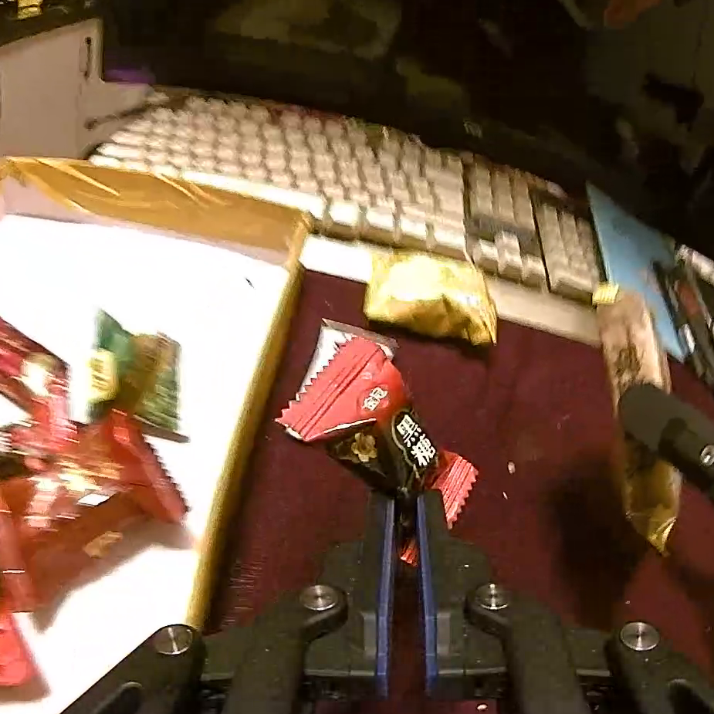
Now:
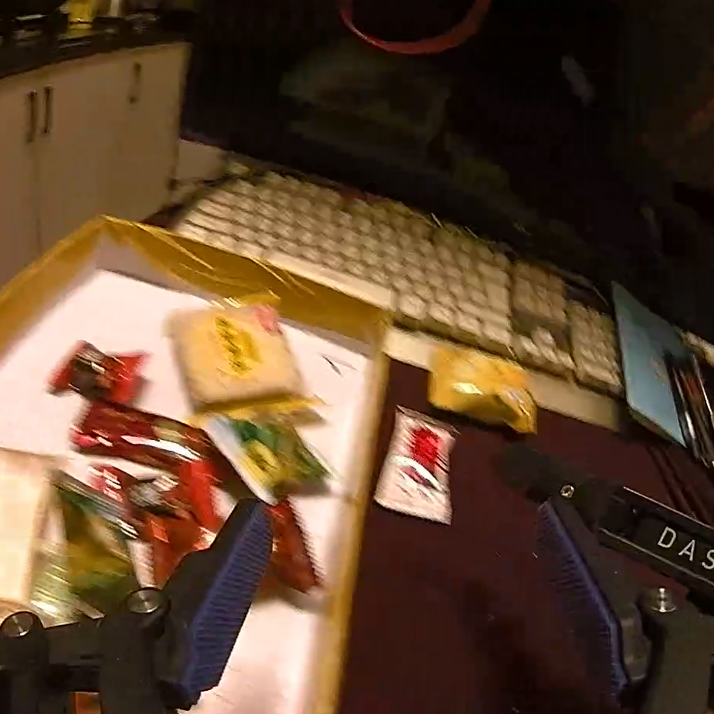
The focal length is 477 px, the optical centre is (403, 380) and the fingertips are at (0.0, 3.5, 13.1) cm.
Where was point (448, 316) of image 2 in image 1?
[388, 220]
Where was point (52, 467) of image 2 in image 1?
out of view
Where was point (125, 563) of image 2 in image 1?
out of view
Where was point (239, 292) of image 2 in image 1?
[144, 214]
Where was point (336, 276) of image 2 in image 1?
[255, 187]
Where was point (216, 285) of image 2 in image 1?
[120, 211]
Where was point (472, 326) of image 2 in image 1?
[418, 230]
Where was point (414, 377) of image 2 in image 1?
[347, 291]
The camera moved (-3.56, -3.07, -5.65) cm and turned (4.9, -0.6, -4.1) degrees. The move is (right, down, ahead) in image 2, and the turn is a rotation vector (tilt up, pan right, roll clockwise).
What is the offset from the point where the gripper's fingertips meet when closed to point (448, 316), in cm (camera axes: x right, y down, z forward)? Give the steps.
Match in image 1: (388, 220)
Lens distortion: too large to triangulate
Depth ≈ 37.6 cm
Right of the camera = (x - centre x) * depth / focal length = (448 - 403) * 37.6 / 477 = 3.5 cm
Down from the camera = (y - centre y) * depth / focal length = (316 - 380) * 37.6 / 477 = -5.0 cm
Offset = (right, down, depth) - fingertips = (3.5, -5.0, 37.6) - (0.0, 3.5, 13.1) = (3.5, -8.5, 24.5) cm
Between the fingers? no
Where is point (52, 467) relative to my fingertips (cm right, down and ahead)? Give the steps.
Match in image 1: out of view, so can't triangulate
Depth ≈ 18.5 cm
Right of the camera ≈ -17.3 cm
Down from the camera ≈ 4.3 cm
Offset = (right, down, depth) - fingertips = (-17.3, 4.3, 18.5) - (0.0, 3.5, 13.1) = (-17.3, 0.8, 5.4) cm
Between the fingers? no
